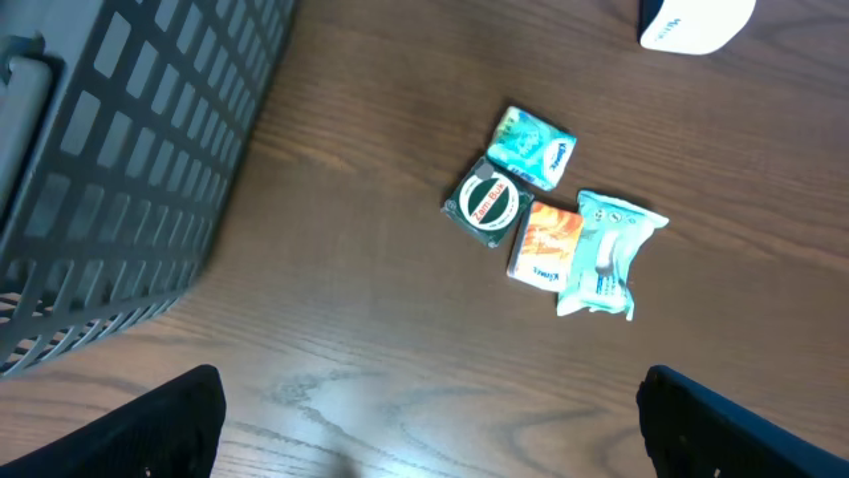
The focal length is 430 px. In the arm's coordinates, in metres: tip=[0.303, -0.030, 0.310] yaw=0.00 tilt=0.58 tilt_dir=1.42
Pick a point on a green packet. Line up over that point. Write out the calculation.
Green packet: pixel (487, 203)
Going straight down, the gripper lands at: (391, 311)
Error right in the picture ≈ 0.086 m
Error up in the picture ≈ 0.102 m
Picture right, in the arm's axes = (cos(yaw), sin(yaw)) = (cos(0.00), sin(0.00)) = (1.000, 0.000)
Picture up, in the arm's axes = (-sin(yaw), cos(yaw)) = (0.000, 1.000)
Move = error right × picture right + error up × picture up = 0.086 × (1.000, 0.000) + 0.102 × (0.000, 1.000) = (0.086, 0.102) m
New position = tip + move = (0.303, -0.030) + (0.086, 0.102) = (0.389, 0.072) m
Length of the move = √(0.086² + 0.102²) = 0.133 m
Lined up before moving (within 0.02 m)? 0.133 ≥ 0.02, so no
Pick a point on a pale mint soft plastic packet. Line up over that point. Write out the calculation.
Pale mint soft plastic packet: pixel (620, 225)
Going straight down, the gripper lands at: (391, 311)
Error right in the picture ≈ 0.209 m
Error up in the picture ≈ 0.083 m
Picture right, in the arm's axes = (cos(yaw), sin(yaw)) = (cos(0.00), sin(0.00)) = (1.000, 0.000)
Picture up, in the arm's axes = (-sin(yaw), cos(yaw)) = (0.000, 1.000)
Move = error right × picture right + error up × picture up = 0.209 × (1.000, 0.000) + 0.083 × (0.000, 1.000) = (0.209, 0.083) m
New position = tip + move = (0.303, -0.030) + (0.209, 0.083) = (0.512, 0.053) m
Length of the move = √(0.209² + 0.083²) = 0.225 m
Lined up before moving (within 0.02 m)? 0.225 ≥ 0.02, so no
